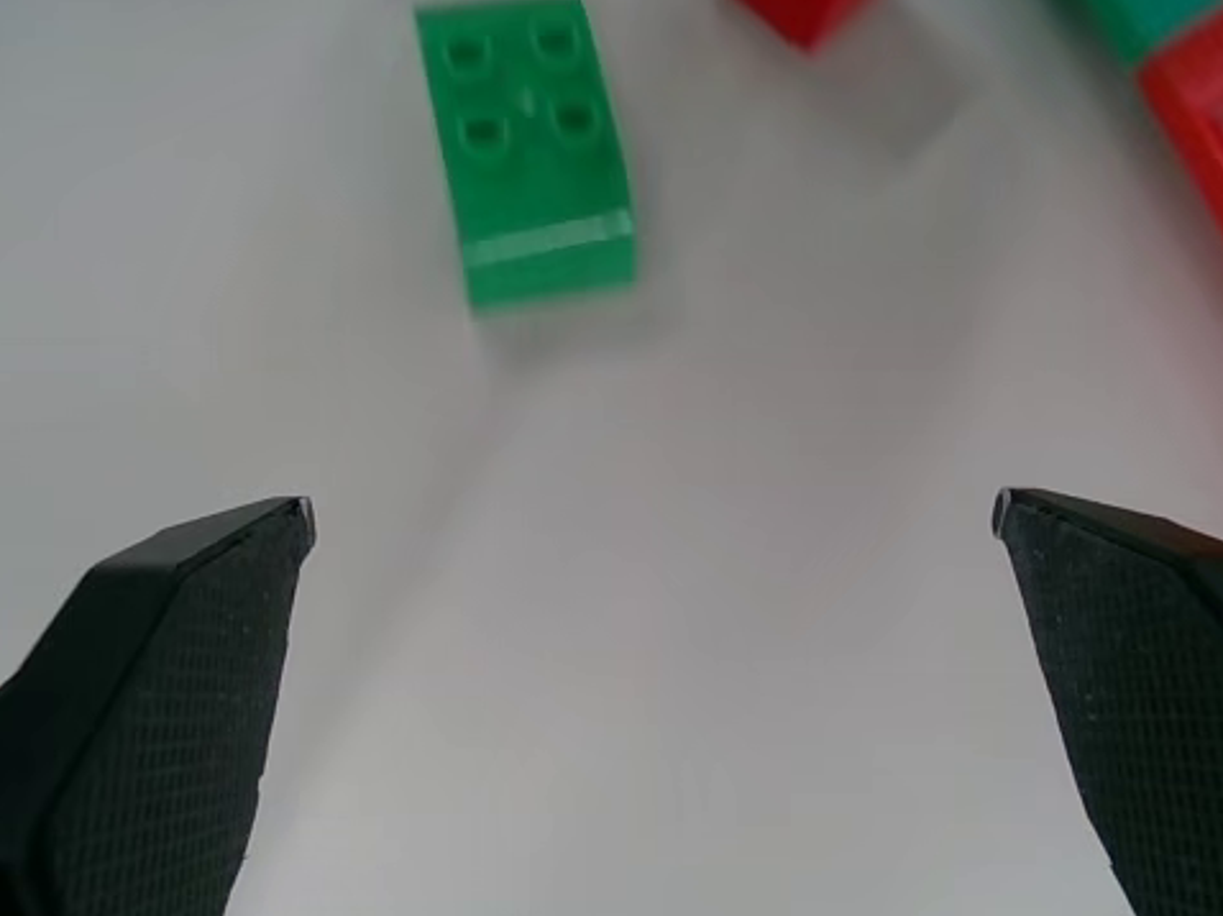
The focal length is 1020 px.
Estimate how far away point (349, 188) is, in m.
0.196
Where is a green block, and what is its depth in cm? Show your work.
Location: (525, 144)
Endpoints: (443, 161), (617, 128)
Apparent size = √((617 - 443)² + (161 - 128)²) = 177 px
Physical size ≈ 3.1 cm
Depth = focal length · physical size / apparent size = 1020 · 3.1 / 177 = 17.9 cm
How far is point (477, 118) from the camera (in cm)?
17.8
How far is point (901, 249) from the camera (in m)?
0.200
